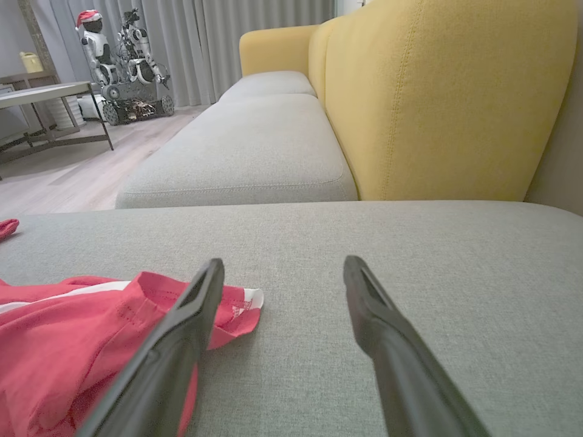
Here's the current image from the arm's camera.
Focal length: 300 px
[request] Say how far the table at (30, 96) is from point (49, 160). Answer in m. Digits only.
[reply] 0.53
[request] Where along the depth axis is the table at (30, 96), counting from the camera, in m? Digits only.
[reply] 1.76
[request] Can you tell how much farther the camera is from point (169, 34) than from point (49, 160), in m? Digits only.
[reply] 1.23
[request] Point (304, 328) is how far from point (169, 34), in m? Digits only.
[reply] 4.00
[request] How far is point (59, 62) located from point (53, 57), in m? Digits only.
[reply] 0.11
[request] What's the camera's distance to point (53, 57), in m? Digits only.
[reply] 3.11
